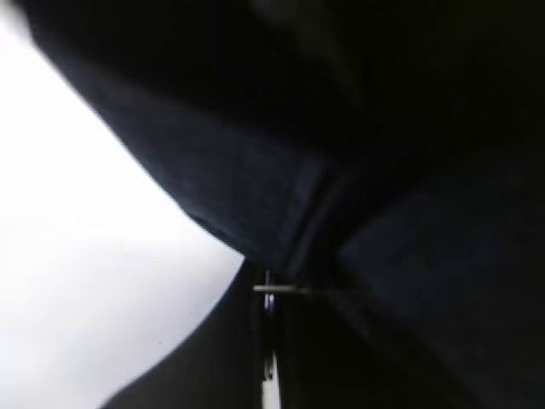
Looking at this photo, is the spot at (206, 348) or the spot at (122, 385) farther from where the picture was taken? spot at (122, 385)
Of the spot at (145, 289) and the spot at (281, 313), which has the smaller depth? spot at (281, 313)
Check whether the distance from the camera to the spot at (218, 288) is below 78 millimeters. Reply YES or NO. NO
How long would a straight line from the spot at (114, 384) to the spot at (206, 348) be? [mm] Digits only. 113
